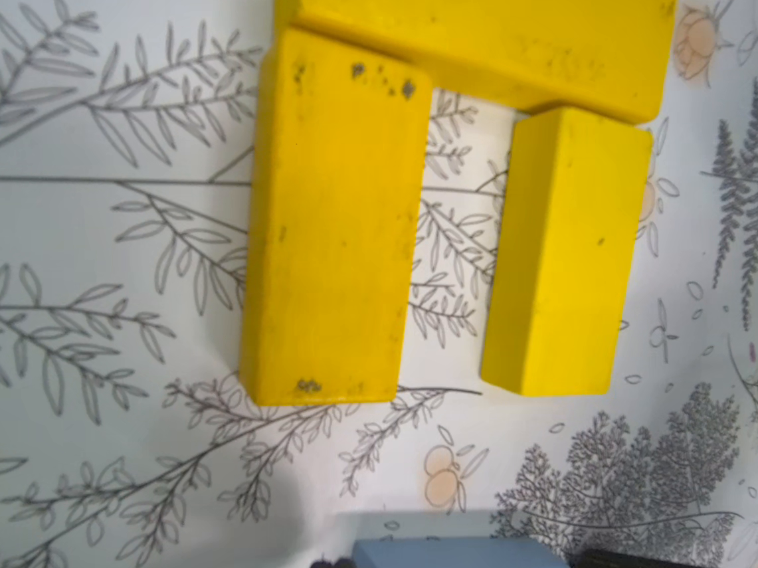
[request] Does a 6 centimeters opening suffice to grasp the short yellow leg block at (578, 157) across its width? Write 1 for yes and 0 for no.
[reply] 1
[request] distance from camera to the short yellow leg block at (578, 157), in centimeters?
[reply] 9.8 centimeters
